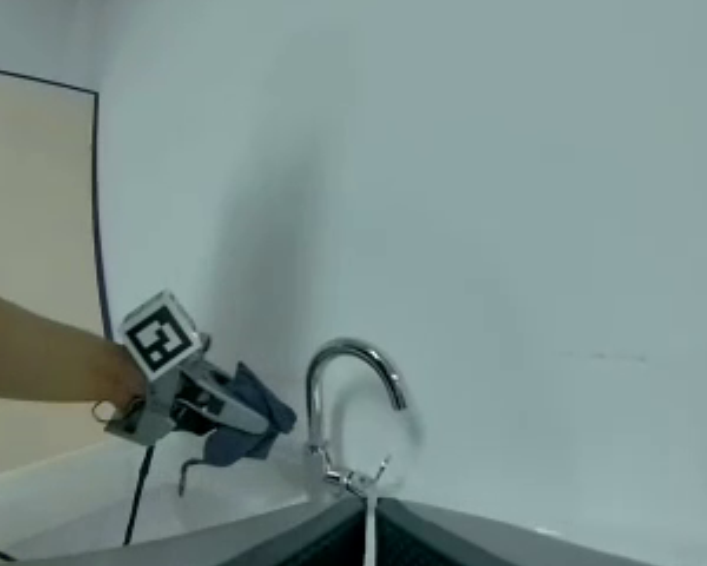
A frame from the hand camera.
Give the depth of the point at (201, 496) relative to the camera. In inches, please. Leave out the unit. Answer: 20.9
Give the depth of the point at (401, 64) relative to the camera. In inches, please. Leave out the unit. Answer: 18.5
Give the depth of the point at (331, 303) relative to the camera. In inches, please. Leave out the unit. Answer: 20.6
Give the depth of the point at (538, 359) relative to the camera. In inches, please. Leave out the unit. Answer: 14.3
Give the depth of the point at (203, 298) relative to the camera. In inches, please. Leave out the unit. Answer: 27.5
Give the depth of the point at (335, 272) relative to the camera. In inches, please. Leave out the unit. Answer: 20.4
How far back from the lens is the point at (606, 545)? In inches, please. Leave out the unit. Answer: 11.4
